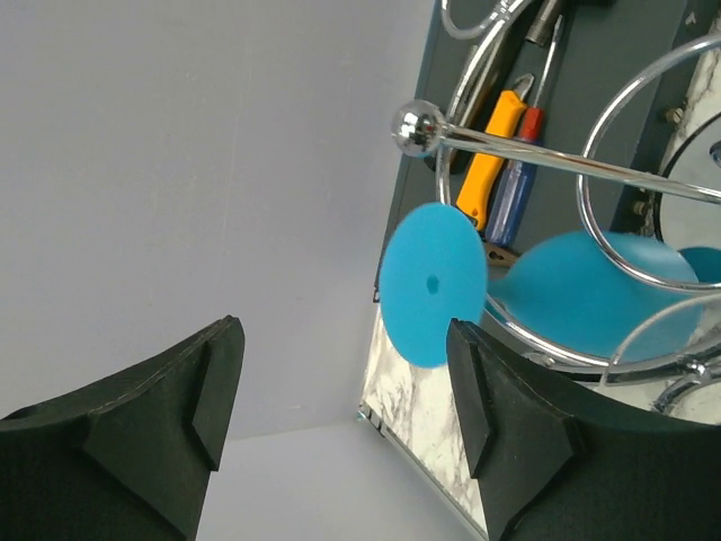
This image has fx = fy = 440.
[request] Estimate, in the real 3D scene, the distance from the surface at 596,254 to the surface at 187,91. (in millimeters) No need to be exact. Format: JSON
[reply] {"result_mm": 430}
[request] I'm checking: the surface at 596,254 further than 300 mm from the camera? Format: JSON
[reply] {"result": false}
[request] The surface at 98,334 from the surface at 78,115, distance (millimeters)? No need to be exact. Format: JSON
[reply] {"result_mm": 235}
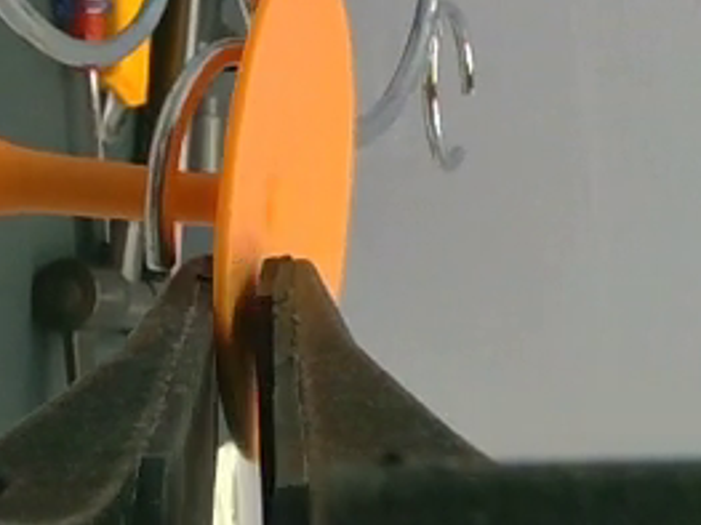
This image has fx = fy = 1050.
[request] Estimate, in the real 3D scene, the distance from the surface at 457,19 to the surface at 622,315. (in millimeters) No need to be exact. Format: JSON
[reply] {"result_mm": 202}
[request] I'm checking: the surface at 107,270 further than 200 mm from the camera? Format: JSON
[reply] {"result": true}
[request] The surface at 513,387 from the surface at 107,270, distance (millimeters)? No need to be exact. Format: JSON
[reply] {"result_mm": 313}
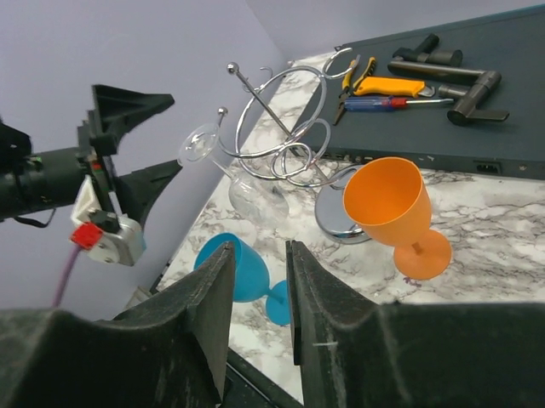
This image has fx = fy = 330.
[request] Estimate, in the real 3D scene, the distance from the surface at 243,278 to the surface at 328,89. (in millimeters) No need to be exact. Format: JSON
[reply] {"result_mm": 461}
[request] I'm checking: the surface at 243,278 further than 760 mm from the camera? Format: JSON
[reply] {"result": false}
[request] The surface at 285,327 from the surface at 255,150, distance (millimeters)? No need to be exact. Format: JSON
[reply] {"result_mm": 445}
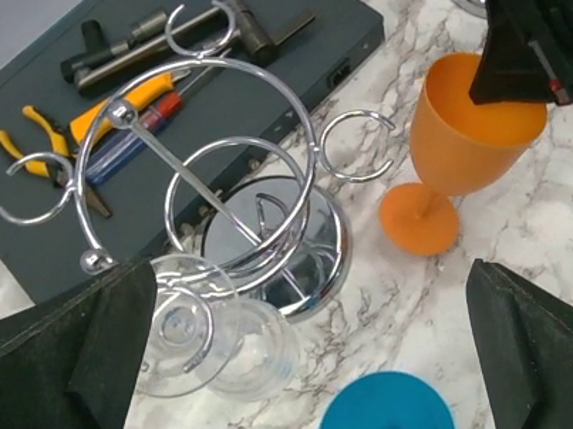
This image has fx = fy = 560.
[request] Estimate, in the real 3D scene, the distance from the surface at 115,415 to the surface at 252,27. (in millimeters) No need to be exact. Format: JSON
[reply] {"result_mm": 489}
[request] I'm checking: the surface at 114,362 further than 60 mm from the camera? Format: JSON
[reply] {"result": true}
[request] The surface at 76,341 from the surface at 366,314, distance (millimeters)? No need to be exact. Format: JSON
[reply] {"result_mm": 426}
